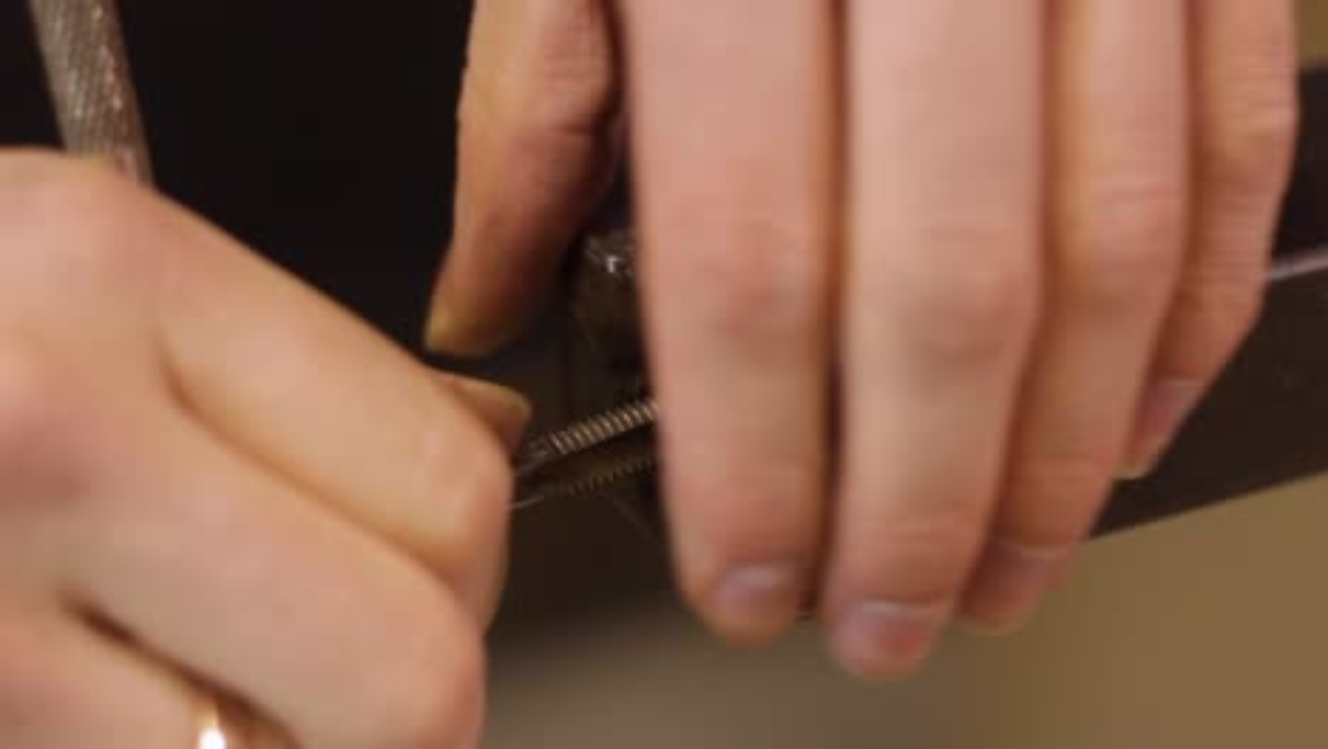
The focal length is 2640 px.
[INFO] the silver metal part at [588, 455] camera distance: 281 mm.
